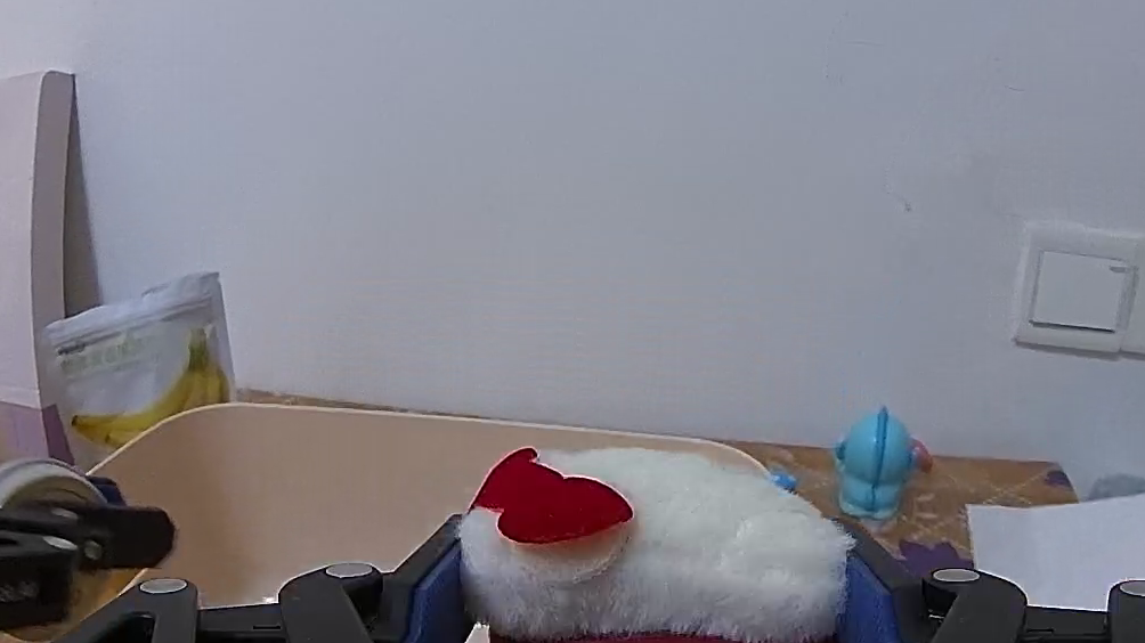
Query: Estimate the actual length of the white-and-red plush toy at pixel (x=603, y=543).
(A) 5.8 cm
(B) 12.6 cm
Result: A
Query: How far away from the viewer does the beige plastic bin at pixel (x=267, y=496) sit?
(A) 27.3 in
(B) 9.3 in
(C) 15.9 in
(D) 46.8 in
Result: C
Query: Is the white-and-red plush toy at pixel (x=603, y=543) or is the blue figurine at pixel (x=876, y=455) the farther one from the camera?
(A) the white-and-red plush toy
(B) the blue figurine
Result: B
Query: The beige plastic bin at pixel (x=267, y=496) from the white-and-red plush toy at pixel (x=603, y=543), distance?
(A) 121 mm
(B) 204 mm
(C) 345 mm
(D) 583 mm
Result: C
